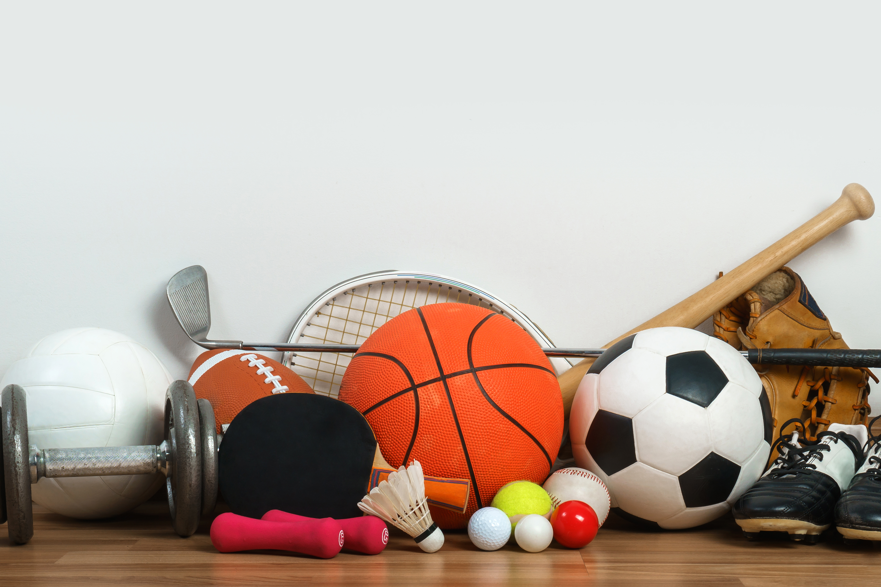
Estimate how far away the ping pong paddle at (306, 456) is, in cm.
129.7
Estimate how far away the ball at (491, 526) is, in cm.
125.6
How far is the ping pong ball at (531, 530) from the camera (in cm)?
126.3
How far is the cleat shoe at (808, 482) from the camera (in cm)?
139.0
